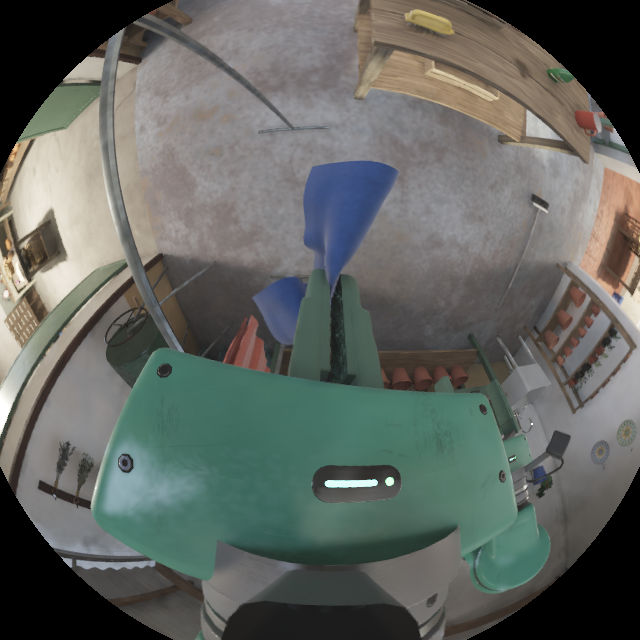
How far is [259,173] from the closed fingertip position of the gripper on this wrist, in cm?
141.0

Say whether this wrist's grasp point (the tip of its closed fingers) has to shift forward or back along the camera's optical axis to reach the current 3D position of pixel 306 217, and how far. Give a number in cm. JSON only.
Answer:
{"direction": "back", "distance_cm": 2.6}

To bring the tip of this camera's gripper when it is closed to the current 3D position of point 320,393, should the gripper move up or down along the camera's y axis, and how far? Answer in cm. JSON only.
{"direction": "down", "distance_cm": 4.9}

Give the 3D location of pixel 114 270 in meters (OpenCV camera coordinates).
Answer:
(-1.871, -0.451, 1.244)

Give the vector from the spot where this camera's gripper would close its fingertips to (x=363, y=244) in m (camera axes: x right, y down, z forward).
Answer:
(0.308, -0.515, 1.306)

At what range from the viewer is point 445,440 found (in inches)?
1.67

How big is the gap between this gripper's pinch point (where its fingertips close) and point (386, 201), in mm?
1398

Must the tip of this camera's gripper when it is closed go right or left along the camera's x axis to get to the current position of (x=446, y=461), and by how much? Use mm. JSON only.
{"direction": "right", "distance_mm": 24}

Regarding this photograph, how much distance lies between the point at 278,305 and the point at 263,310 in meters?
0.02

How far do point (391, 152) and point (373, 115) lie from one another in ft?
0.91

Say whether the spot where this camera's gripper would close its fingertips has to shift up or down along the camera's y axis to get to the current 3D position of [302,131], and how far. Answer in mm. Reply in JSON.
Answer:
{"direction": "up", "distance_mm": 1128}

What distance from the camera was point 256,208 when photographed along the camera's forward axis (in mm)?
1287

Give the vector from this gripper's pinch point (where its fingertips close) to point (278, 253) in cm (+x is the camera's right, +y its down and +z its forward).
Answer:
(-31.8, -46.7, 137.6)

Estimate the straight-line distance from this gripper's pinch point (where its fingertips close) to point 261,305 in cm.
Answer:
5.9

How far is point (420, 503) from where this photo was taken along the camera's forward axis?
3.0 cm

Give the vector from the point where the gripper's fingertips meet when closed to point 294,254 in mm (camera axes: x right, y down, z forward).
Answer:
(-197, -456, 1380)

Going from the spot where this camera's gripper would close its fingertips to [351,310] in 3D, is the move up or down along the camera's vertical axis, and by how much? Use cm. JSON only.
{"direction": "down", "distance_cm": 2.8}

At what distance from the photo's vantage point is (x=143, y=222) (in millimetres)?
1265

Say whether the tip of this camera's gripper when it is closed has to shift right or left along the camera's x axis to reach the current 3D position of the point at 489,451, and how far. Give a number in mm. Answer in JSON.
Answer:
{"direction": "right", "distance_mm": 43}

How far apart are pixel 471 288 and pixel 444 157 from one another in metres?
1.19
